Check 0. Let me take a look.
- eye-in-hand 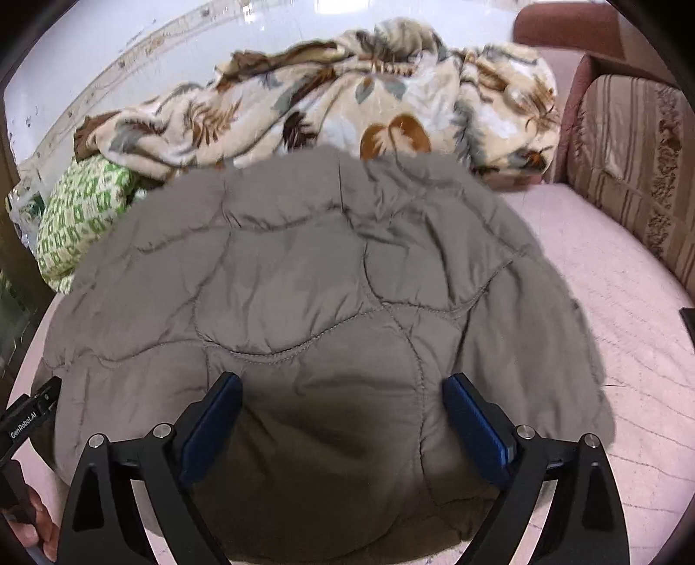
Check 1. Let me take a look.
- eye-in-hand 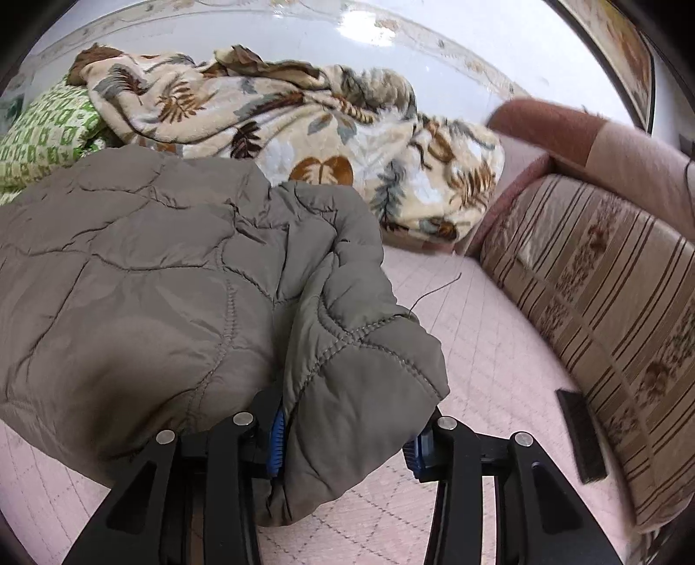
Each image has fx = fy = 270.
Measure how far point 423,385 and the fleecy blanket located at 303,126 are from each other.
about 0.465 m

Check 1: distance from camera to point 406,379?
about 0.081 m

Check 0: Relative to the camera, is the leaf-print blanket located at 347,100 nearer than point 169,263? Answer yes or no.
no

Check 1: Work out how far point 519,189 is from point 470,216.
about 0.192 m

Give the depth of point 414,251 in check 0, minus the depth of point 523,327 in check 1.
-0.266 m

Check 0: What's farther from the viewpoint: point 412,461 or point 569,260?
point 569,260

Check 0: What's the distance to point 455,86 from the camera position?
about 0.312 m

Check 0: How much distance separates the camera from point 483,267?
about 0.131 m

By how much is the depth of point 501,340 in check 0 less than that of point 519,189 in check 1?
0.392 m

